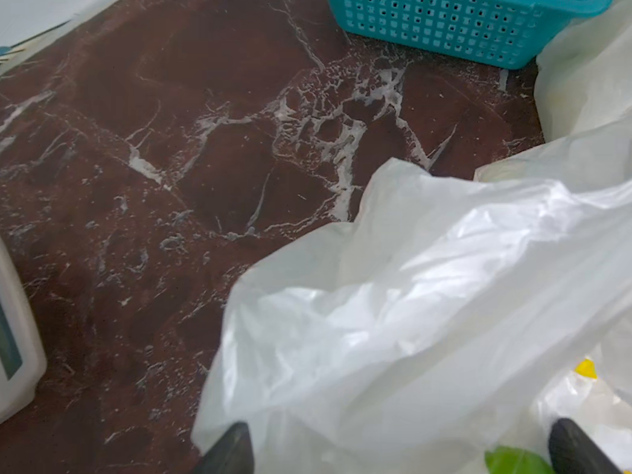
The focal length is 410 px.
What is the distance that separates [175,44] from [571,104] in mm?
363

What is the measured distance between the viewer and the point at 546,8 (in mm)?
261

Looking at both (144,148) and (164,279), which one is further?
(144,148)

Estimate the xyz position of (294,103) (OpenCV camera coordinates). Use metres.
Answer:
(-0.018, -0.116, 0.379)

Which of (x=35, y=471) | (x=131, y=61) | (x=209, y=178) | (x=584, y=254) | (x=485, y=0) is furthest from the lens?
(x=131, y=61)

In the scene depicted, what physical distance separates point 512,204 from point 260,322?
0.202 ft

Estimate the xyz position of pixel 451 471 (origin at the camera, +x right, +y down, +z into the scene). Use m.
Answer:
(0.034, 0.054, 0.098)

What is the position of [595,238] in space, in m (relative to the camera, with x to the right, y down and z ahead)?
(0.056, 0.000, 0.073)

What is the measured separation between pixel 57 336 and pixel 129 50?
9.57 inches

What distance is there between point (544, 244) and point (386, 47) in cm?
36.3

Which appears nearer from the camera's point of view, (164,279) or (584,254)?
(584,254)

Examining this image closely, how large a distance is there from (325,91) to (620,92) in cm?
24.6

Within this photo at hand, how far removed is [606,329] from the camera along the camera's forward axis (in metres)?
0.07

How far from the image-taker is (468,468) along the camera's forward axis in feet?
0.32

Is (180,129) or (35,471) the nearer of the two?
(35,471)

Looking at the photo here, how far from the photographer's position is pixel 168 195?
35.9 cm

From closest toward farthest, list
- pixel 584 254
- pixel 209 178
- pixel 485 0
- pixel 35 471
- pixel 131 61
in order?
pixel 584 254
pixel 485 0
pixel 35 471
pixel 209 178
pixel 131 61

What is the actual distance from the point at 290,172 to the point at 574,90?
0.24 meters

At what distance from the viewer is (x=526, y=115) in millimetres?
351

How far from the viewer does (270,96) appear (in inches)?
15.09

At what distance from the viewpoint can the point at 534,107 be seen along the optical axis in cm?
35.3

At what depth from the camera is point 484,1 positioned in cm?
28.6

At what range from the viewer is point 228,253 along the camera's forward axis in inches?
13.27
